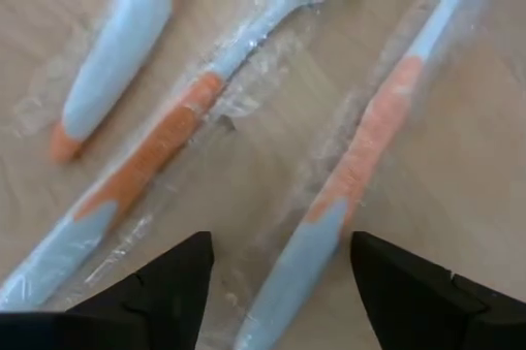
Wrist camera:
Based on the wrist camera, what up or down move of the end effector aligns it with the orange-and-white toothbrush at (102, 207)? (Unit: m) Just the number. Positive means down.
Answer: -0.013
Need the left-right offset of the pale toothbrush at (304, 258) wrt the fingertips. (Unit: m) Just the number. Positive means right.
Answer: 0.007
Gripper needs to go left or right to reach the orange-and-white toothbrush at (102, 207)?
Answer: left
